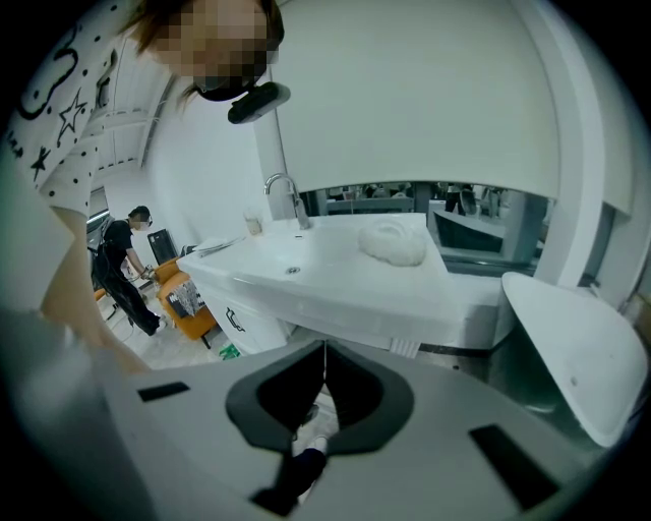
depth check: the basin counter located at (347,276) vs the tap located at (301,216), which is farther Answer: the tap
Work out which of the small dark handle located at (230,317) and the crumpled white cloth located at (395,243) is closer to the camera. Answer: the crumpled white cloth
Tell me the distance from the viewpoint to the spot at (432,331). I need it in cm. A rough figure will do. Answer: 15cm
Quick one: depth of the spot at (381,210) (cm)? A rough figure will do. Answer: 122cm
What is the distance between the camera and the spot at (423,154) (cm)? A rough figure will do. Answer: 51cm
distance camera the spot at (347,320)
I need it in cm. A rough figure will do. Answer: 20cm
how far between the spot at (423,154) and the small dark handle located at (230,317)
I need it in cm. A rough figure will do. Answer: 106cm
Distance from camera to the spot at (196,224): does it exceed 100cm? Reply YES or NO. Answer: YES
